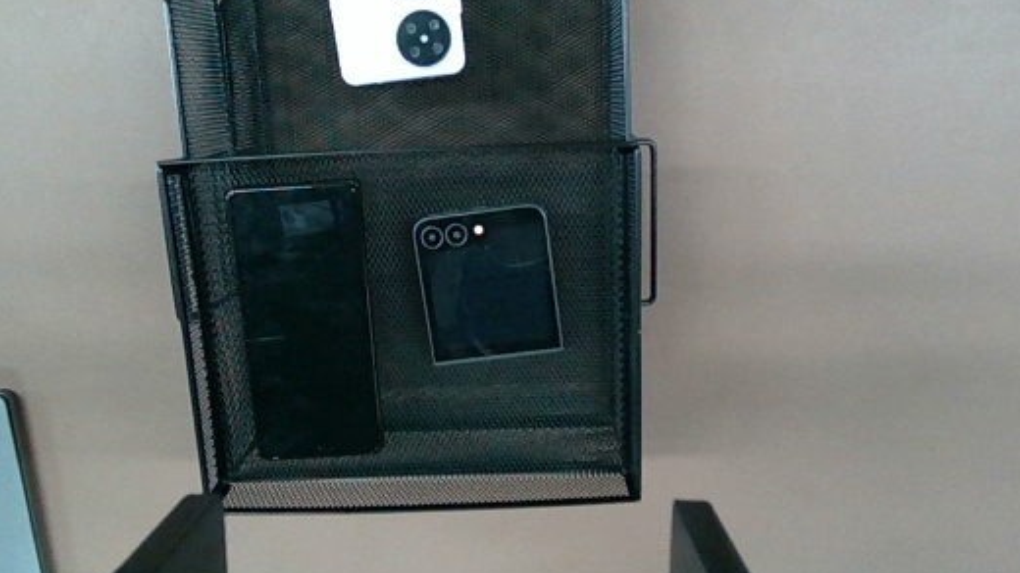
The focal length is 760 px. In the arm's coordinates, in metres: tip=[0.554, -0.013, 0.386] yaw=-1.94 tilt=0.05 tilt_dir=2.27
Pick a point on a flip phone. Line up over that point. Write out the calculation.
Flip phone: at (491, 283)
Spot straight below the gripper: (492, 279)
Offset right in the image ≈ 0.000 m
Offset up in the image ≈ -0.002 m
Image right, in the arm's axes = (cos(yaw), sin(yaw)) = (cos(-1.94), sin(-1.94)) = (-0.361, -0.933)
Image up, in the arm's axes = (-sin(yaw), cos(yaw)) = (0.933, -0.361)
Move = offset right × image right + offset up × image up = 0.000 × (-0.361, -0.933) + (-0.002) × (0.933, -0.361) = (-0.002, 0.001) m
Goal = tip + move = (0.554, -0.013) + (-0.002, 0.001) = (0.552, -0.012) m
Length of the move = √((-0.002)² + 0.001²) = 0.002 m
Lined up already (within 0.02 m)? 0.002 < 0.02, so yes
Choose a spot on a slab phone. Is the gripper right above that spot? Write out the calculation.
Slab phone: at (303, 318)
Spot straight below the gripper: (492, 279)
Offset right in the image ≈ -0.105 m
Offset up in the image ≈ -0.025 m
Image right, in the arm's axes = (cos(yaw), sin(yaw)) = (cos(-1.94), sin(-1.94)) = (-0.361, -0.933)
Image up, in the arm's axes = (-sin(yaw), cos(yaw)) = (0.933, -0.361)
Move = offset right × image right + offset up × image up = -0.105 × (-0.361, -0.933) + (-0.025) × (0.933, -0.361) = (0.015, 0.107) m
Goal = tip + move = (0.554, -0.013) + (0.015, 0.107) = (0.569, 0.094) m
Length of the move = √(0.015² + 0.107²) = 0.108 m
Lined up (within 0.02 m)? 0.108 ≥ 0.02, so no
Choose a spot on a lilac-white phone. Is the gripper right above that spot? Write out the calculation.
Lilac-white phone: at (395, 4)
Spot straight below the gripper: (492, 279)
Offset right in the image ≈ -0.056 m
Offset up in the image ≈ 0.150 m
Image right, in the arm's axes = (cos(yaw), sin(yaw)) = (cos(-1.94), sin(-1.94)) = (-0.361, -0.933)
Image up, in the arm's axes = (-sin(yaw), cos(yaw)) = (0.933, -0.361)
Move = offset right × image right + offset up × image up = -0.056 × (-0.361, -0.933) + 0.150 × (0.933, -0.361) = (0.160, -0.002) m
Goal = tip + move = (0.554, -0.013) + (0.160, -0.002) = (0.714, -0.015) m
Length of the move = √(0.160² + (-0.002)²) = 0.160 m
Lined up (within 0.02 m)? 0.160 ≥ 0.02, so no
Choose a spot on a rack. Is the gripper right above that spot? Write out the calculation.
Rack: at (550, 63)
Spot straight below the gripper: (492, 279)
Offset right in the image ≈ 0.037 m
Offset up in the image ≈ 0.121 m
Image right, in the arm's axes = (cos(yaw), sin(yaw)) = (cos(-1.94), sin(-1.94)) = (-0.361, -0.933)
Image up, in the arm's axes = (-sin(yaw), cos(yaw)) = (0.933, -0.361)
Move = offset right × image right + offset up × image up = 0.037 × (-0.361, -0.933) + 0.121 × (0.933, -0.361) = (0.100, -0.078) m
Goal = tip + move = (0.554, -0.013) + (0.100, -0.078) = (0.654, -0.091) m
Length of the move = √(0.100² + (-0.078)²) = 0.127 m
Lined up (within 0.02 m)? 0.127 ≥ 0.02, so no
